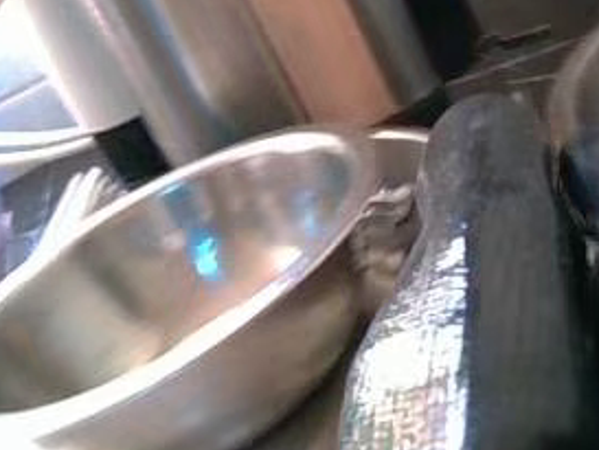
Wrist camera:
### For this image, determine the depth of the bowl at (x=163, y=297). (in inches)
10.3 in.

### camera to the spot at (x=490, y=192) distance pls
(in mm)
It's 73 mm away.

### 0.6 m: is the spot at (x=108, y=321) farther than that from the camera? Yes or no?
no

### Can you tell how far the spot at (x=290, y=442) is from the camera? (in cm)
The depth is 21.1 cm.

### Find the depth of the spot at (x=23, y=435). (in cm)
Approximately 19.3 cm.

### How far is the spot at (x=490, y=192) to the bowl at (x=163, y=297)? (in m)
Roughly 0.197 m.

